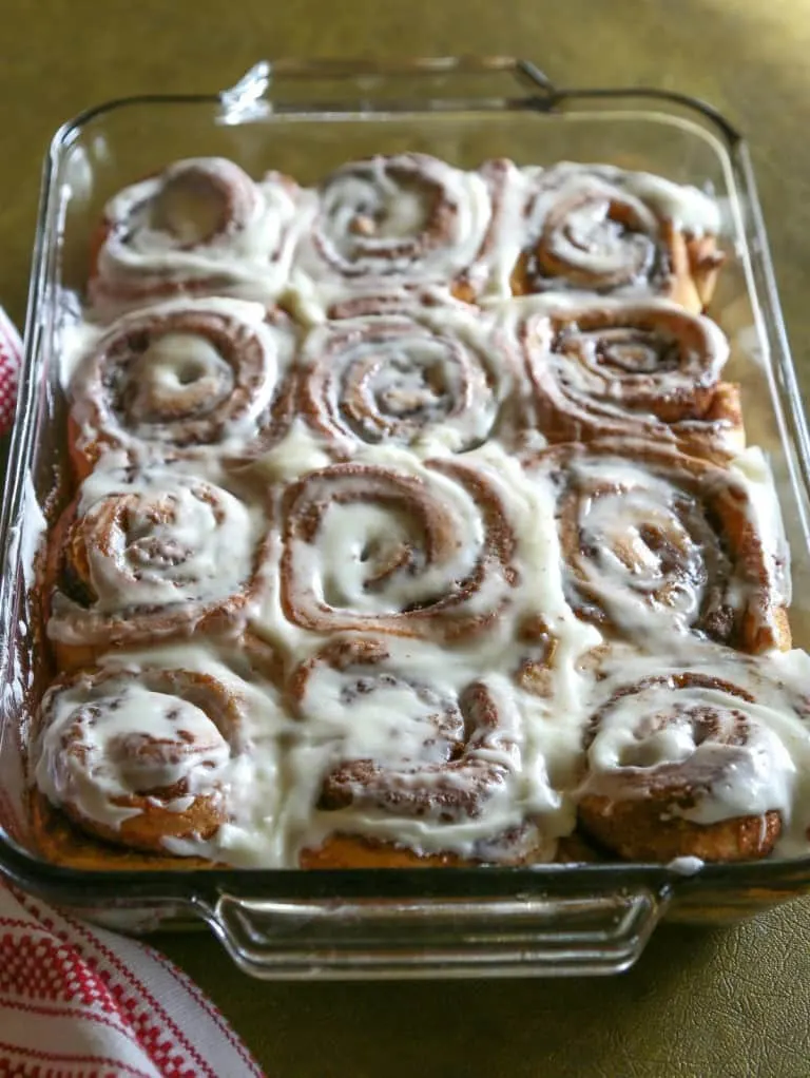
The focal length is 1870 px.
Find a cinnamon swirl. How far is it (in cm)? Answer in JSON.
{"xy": [417, 755], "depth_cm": 52.2}
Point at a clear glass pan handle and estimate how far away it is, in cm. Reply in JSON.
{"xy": [436, 937], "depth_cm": 48.8}
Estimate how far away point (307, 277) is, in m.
0.658
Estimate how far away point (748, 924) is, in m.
0.544
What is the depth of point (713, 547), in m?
0.580
